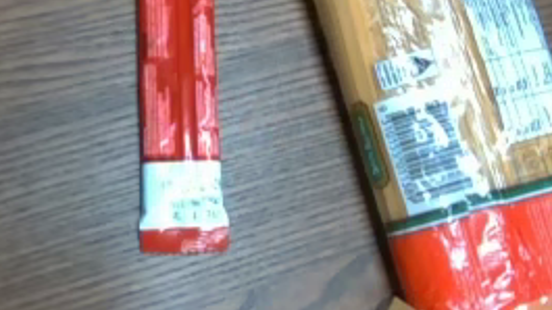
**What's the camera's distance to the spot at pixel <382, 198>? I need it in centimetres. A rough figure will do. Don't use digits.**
Twenty-six centimetres

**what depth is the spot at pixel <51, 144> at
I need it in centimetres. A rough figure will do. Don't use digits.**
Twenty-five centimetres

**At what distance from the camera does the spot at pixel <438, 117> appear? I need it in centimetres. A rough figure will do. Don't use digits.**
Twenty-five centimetres

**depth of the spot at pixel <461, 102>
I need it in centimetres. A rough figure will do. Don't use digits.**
Twenty-six centimetres

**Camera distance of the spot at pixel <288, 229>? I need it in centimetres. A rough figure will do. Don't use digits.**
Twenty-six centimetres

